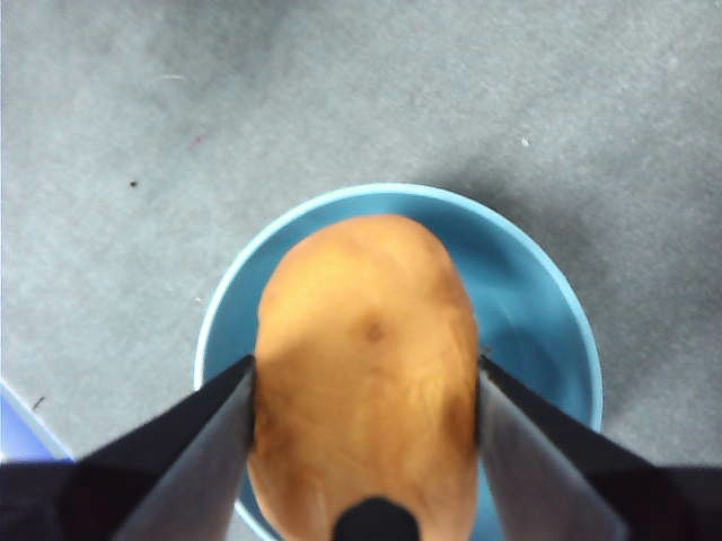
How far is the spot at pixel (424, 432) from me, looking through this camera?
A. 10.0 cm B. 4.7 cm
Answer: A
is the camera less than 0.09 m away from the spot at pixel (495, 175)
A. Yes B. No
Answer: B
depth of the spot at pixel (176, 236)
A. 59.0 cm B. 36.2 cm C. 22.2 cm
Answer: C
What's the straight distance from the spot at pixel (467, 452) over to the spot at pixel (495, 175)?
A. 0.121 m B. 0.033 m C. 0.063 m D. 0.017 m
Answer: A
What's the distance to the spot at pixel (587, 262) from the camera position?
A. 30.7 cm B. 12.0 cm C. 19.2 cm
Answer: C
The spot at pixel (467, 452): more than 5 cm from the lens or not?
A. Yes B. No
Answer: A
